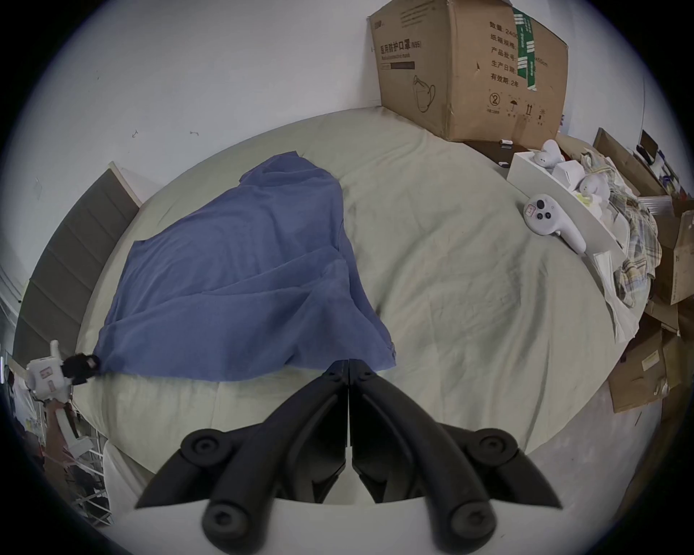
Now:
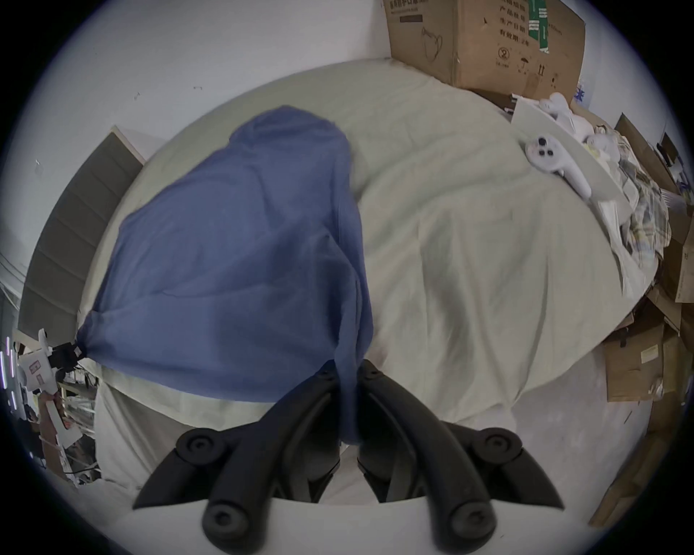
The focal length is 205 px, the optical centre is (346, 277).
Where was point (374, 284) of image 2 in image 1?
hidden
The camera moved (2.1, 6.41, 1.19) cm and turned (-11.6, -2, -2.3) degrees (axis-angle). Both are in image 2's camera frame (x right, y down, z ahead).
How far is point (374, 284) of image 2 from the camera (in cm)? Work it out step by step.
In image 1: hidden, so can't triangulate
Estimated depth ≈ 15.7 cm
